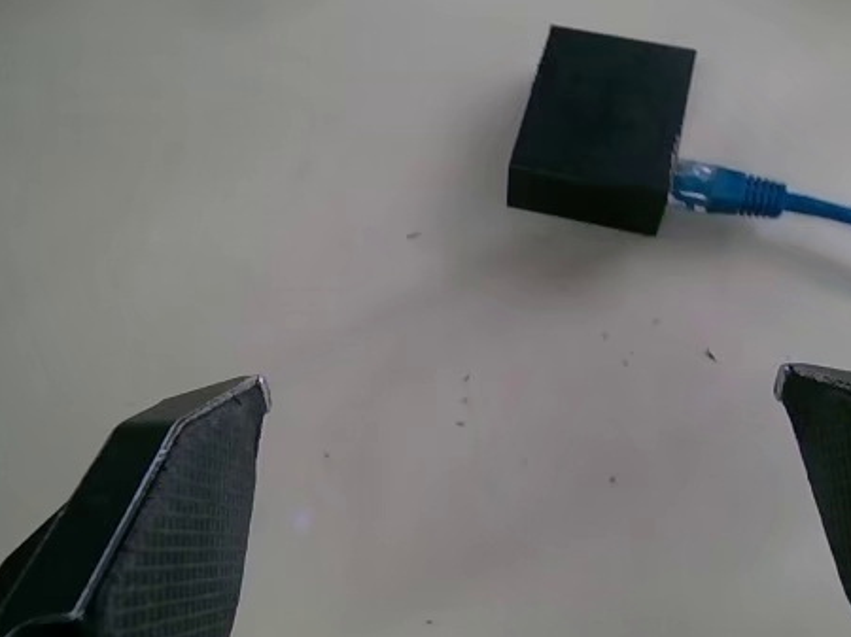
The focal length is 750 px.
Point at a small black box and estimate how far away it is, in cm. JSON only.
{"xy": [594, 154], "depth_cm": 20.5}
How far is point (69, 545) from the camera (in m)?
0.062
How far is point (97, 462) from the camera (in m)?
0.071
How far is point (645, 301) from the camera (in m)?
0.204
